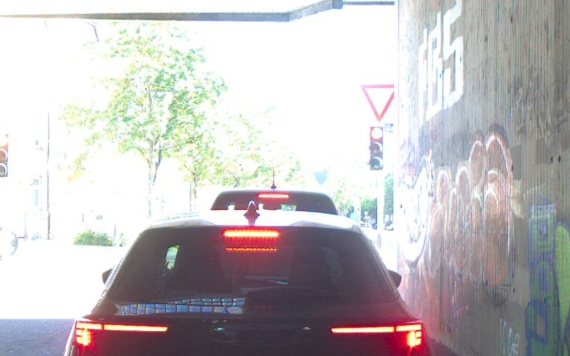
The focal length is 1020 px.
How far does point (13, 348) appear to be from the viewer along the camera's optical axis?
38.3 feet

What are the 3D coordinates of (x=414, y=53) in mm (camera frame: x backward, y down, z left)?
(-14397, -1672, -1824)

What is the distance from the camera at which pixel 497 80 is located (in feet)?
30.6

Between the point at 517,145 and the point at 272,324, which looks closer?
the point at 272,324

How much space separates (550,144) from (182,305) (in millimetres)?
4191

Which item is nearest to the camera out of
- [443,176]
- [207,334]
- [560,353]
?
[207,334]

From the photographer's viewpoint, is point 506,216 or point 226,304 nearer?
point 226,304

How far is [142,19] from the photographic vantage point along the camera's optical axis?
17.6 m

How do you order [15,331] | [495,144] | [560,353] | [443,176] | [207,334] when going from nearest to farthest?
[207,334], [560,353], [495,144], [443,176], [15,331]

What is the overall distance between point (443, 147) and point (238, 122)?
67.1m

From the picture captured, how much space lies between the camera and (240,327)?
4213 millimetres

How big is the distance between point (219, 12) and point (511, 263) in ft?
32.6

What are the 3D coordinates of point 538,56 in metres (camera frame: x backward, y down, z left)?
(-8.00, -0.91, -2.00)

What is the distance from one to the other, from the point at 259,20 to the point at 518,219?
985 cm

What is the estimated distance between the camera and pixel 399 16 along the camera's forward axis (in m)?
15.6

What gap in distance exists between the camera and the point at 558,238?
24.2ft

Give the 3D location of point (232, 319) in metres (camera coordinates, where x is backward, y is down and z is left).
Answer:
(-4.29, 0.57, 0.22)

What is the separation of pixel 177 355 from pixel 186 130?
5664 centimetres

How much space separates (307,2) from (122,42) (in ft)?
128

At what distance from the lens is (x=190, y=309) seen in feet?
14.3

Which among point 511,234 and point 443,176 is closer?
point 511,234

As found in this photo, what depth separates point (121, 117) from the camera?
54336mm

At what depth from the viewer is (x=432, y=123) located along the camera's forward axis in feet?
41.9
